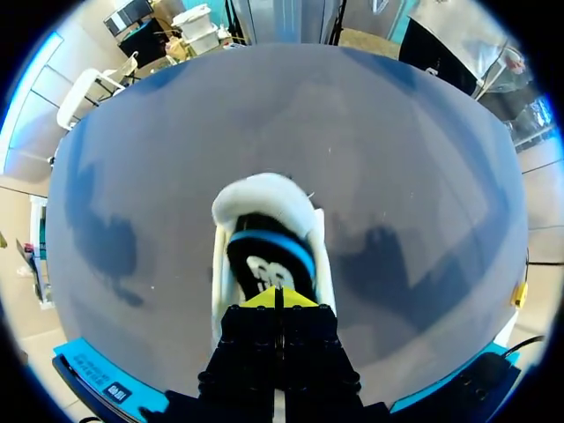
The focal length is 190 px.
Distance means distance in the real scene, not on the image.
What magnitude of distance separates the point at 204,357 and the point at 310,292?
202mm

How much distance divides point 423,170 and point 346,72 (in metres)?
0.184

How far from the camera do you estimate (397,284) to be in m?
0.179

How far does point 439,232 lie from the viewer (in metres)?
0.181

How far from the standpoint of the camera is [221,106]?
0.214m

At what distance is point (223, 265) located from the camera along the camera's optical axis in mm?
114

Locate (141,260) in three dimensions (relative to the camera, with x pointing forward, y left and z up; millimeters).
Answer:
(199, 191, -61)

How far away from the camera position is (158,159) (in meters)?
0.212

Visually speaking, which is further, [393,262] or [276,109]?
[276,109]

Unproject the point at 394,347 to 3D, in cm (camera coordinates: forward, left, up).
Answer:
(16.9, -15.4, -17.9)

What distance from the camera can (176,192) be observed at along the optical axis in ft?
0.671

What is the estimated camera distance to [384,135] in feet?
0.649

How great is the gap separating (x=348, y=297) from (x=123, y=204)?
1.088 feet

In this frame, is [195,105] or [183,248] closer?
[183,248]

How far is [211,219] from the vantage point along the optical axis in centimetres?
19.8
